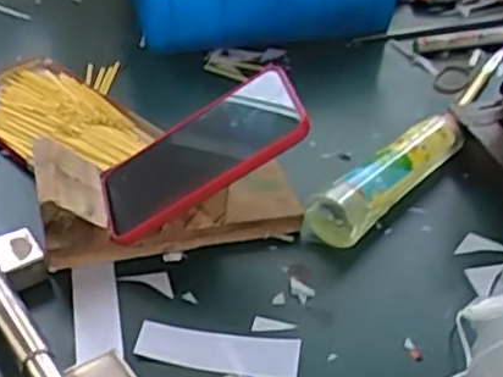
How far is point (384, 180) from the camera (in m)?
0.623
